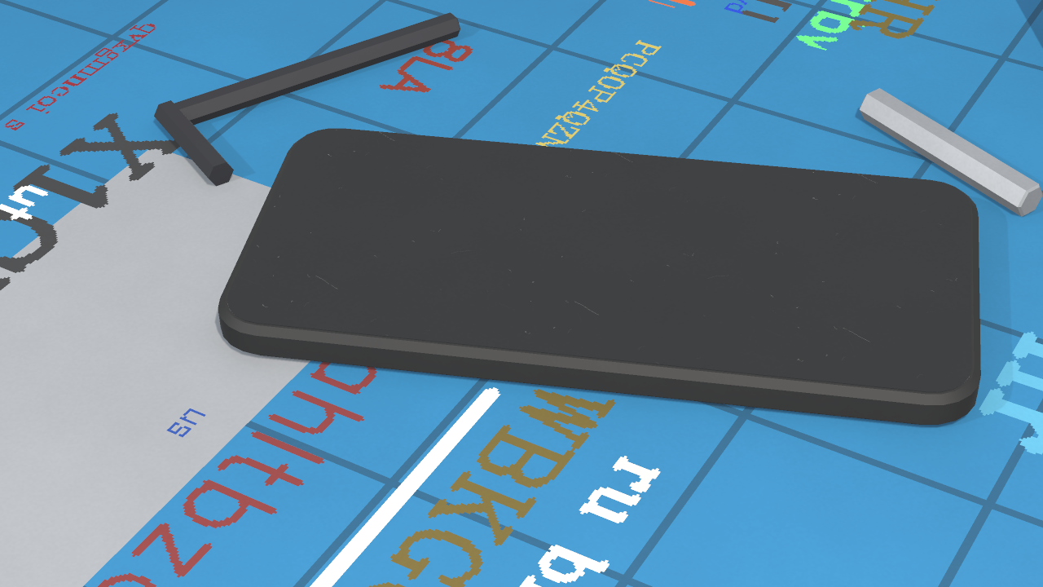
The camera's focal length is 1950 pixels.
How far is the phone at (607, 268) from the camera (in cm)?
40.8
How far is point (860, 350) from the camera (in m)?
0.385
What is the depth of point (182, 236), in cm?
43.0
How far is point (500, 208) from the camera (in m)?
0.423
